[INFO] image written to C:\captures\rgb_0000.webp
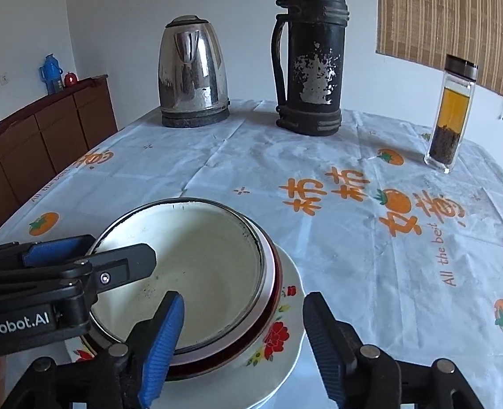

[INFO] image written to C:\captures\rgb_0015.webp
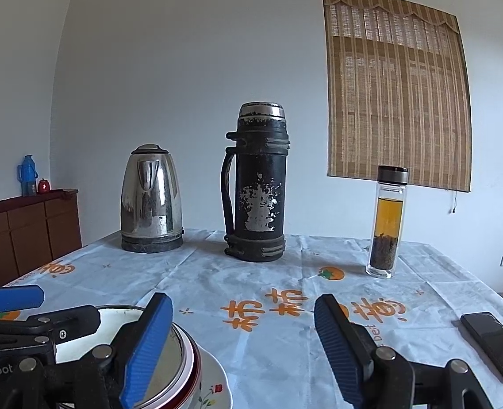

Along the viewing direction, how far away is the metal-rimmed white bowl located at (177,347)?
153 mm
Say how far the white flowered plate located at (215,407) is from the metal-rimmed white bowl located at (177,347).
57 mm
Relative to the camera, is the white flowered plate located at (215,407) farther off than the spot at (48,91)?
no
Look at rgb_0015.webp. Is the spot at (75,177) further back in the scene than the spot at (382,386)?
yes
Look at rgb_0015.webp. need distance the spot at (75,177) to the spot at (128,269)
2200 mm
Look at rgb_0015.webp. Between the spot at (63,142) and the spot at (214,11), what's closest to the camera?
the spot at (214,11)
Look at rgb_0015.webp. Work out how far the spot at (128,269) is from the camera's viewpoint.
482 mm
